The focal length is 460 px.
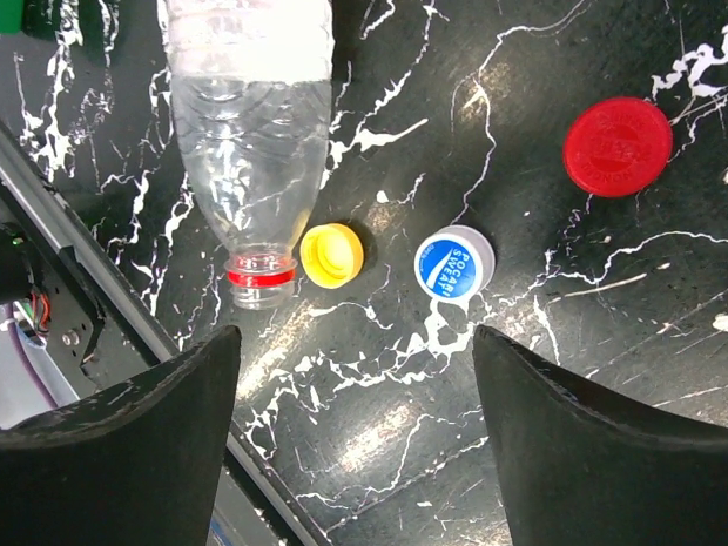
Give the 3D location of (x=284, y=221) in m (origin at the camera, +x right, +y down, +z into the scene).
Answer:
(-0.034, -0.022, 0.196)

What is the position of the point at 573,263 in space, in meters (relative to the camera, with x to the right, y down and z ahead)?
(0.080, -0.004, 0.174)

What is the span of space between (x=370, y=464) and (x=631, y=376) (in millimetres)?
147

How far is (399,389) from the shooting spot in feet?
0.764

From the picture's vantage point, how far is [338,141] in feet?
0.703

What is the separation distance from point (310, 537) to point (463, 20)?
1.023 feet

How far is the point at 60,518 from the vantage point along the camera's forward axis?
61 millimetres

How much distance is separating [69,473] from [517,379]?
8.9 centimetres

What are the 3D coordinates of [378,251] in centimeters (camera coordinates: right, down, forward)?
(0.7, -1.0, 21.8)

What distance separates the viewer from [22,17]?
1.043ft

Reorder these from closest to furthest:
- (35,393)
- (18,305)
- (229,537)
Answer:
1. (229,537)
2. (18,305)
3. (35,393)

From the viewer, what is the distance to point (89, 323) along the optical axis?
361 mm

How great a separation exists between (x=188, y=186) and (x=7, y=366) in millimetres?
401

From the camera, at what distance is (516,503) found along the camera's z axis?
0.109 meters

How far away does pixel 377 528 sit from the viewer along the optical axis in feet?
0.881

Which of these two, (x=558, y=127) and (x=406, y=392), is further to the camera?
(x=406, y=392)

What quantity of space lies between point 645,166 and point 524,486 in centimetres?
10.6

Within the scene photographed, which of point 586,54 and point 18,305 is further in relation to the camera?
point 18,305

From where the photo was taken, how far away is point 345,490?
0.899 ft

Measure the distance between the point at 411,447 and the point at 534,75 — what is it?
0.182 m

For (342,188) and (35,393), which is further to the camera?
(35,393)

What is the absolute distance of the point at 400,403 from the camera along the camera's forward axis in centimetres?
23.5

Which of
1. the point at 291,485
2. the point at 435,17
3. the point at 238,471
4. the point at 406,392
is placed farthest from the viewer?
the point at 238,471
